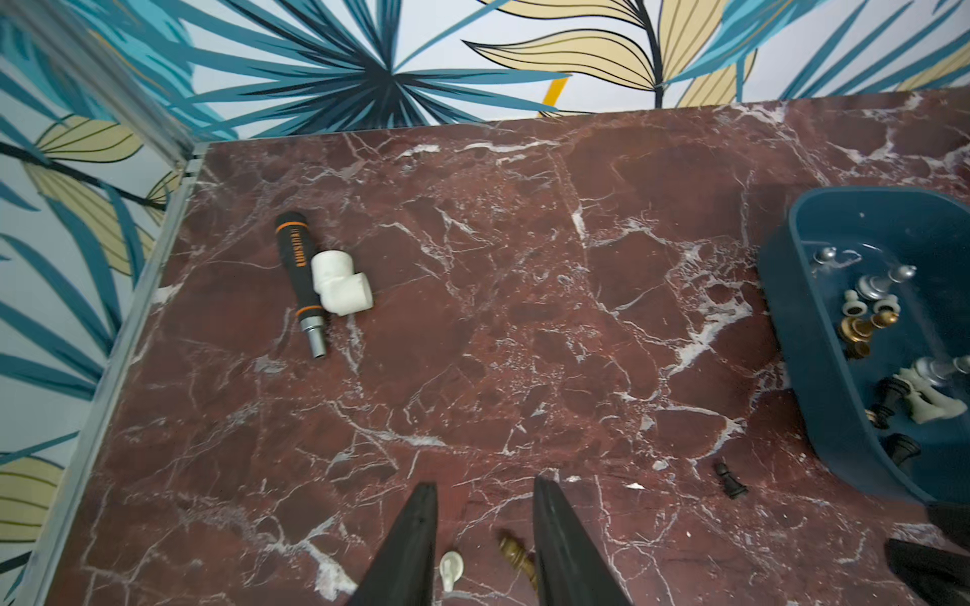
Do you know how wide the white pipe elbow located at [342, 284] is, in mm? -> roughly 49 mm
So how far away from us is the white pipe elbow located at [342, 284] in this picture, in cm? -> roughly 32.3 cm
